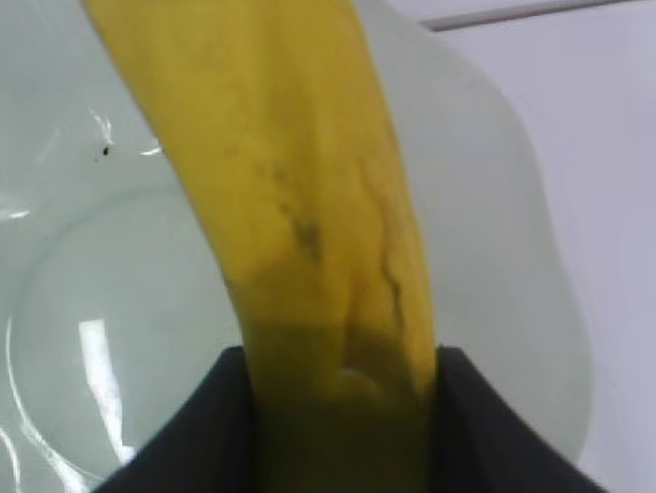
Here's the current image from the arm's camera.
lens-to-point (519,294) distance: 21 centimeters.
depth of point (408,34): 22 centimeters.
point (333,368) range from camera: 10 centimeters.
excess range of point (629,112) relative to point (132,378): 4 centimeters.
